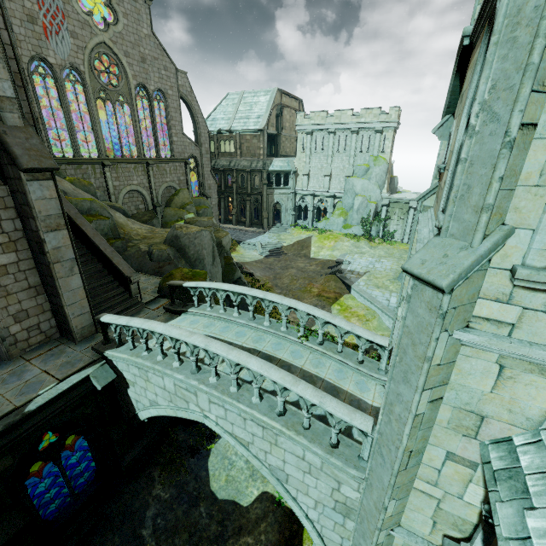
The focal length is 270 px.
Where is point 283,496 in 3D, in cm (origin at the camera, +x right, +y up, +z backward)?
(29, -610, -747)

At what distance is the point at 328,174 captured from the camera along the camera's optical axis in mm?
40125

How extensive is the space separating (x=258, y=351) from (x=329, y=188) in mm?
36791

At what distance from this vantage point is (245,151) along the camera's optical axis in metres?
42.9

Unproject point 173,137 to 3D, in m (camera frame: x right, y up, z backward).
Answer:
(-11.66, 15.87, -32.03)

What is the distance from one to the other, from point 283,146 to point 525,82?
48020 millimetres

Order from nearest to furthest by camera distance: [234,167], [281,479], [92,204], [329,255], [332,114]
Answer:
[281,479], [92,204], [329,255], [332,114], [234,167]

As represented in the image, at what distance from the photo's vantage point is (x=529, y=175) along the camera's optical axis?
2.88 metres

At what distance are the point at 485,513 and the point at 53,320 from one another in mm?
13027

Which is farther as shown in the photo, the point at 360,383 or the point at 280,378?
the point at 360,383

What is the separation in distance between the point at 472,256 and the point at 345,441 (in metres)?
5.27

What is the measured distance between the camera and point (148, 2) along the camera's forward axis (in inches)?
1033

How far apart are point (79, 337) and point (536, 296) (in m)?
12.5

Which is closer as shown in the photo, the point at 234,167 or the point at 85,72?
the point at 85,72

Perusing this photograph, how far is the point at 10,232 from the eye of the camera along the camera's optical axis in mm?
8578

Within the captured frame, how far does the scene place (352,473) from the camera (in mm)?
5766

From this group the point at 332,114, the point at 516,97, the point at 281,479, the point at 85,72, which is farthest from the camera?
the point at 332,114

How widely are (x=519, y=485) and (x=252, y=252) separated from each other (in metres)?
34.0

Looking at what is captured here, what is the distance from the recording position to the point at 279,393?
21.1ft

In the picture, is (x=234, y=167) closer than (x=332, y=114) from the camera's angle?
No

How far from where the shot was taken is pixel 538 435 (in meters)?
3.62

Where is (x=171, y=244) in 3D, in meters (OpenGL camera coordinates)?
(-6.17, 1.74, -16.66)

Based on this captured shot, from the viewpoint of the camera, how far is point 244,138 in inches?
1662
